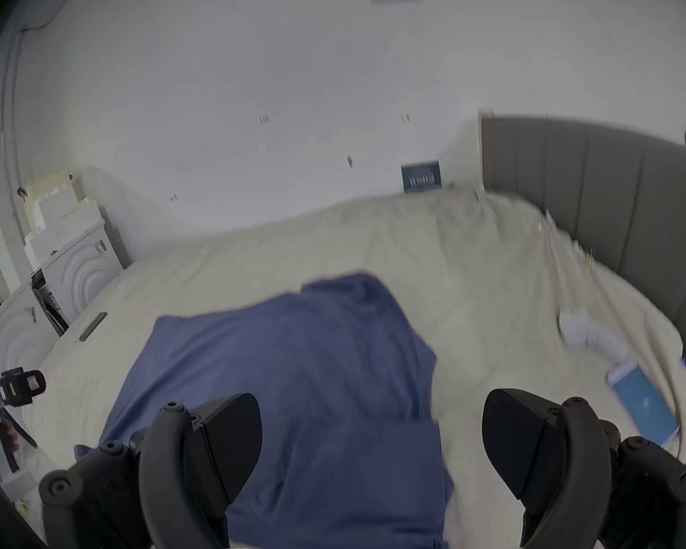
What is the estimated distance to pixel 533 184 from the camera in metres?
0.574

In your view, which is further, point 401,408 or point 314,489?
point 401,408

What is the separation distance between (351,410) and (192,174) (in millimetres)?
1344

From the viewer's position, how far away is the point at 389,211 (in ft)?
2.896

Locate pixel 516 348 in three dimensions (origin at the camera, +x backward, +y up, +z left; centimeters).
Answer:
(-30.8, -11.1, -25.2)

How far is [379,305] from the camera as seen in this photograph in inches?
18.27

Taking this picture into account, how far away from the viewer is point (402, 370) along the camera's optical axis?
344 millimetres

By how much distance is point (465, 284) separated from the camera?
0.450 m

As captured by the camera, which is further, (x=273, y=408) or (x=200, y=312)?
(x=200, y=312)

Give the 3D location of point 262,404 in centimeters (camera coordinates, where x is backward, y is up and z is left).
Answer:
(-35.1, -19.6, 12.7)

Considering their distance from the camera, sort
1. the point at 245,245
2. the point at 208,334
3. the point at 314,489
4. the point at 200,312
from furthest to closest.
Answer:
the point at 245,245
the point at 200,312
the point at 208,334
the point at 314,489

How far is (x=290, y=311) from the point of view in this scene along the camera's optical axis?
0.510 meters

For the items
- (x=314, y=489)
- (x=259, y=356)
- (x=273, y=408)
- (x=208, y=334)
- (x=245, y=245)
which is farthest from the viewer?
(x=245, y=245)

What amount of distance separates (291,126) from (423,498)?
125.3cm

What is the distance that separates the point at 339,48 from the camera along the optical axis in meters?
0.815

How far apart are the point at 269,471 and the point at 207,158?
1311 mm

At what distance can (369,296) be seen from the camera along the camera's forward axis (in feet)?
1.598

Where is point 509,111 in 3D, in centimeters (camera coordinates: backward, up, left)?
(-87.0, 77.5, -75.4)

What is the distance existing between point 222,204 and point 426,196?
3.253ft

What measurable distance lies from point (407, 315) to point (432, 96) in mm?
998

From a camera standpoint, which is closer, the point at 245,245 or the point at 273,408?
the point at 273,408

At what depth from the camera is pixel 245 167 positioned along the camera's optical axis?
1120 mm

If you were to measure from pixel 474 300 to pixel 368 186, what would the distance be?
864 millimetres
